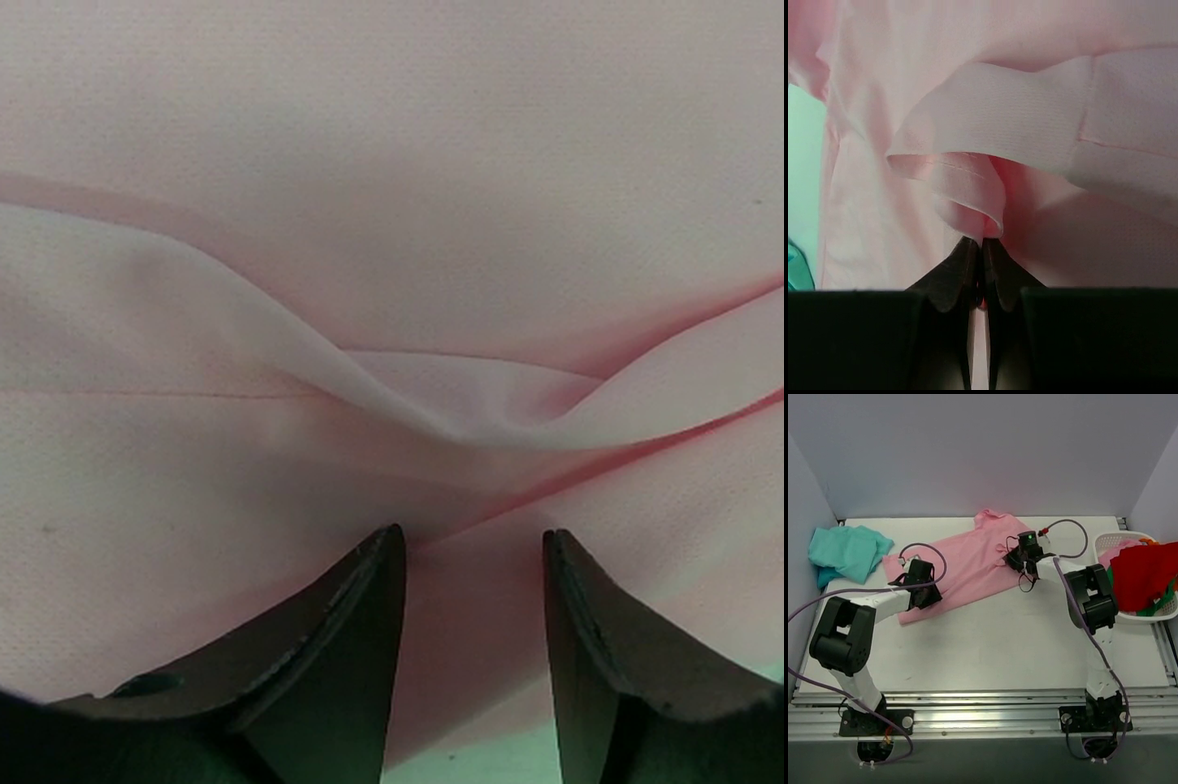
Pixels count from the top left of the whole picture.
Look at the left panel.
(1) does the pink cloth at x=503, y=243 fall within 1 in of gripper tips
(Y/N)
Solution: N
